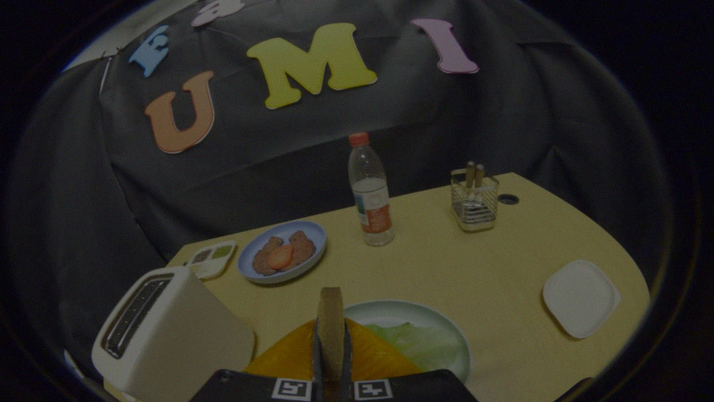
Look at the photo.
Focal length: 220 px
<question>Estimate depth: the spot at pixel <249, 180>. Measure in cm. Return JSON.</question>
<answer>{"estimate_cm": 69.4}</answer>
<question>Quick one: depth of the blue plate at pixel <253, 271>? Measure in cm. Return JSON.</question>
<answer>{"estimate_cm": 40.8}</answer>
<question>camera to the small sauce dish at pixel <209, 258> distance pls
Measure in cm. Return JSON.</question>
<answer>{"estimate_cm": 48.3}</answer>
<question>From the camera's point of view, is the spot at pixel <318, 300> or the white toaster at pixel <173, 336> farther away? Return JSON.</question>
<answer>{"estimate": "spot at pixel <318, 300>"}</answer>
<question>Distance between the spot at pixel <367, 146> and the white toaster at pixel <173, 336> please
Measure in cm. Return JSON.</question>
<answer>{"estimate_cm": 40.0}</answer>
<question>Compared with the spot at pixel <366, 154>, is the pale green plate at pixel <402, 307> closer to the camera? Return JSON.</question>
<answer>{"estimate": true}</answer>
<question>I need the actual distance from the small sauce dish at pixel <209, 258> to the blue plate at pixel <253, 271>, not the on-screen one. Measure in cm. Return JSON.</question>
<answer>{"estimate_cm": 19.2}</answer>
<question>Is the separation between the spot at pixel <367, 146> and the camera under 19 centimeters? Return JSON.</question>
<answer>{"estimate": false}</answer>
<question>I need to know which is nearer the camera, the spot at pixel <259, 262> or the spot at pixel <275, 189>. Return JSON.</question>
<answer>{"estimate": "spot at pixel <259, 262>"}</answer>
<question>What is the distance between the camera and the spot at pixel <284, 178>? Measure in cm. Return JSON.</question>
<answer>{"estimate_cm": 70.6}</answer>
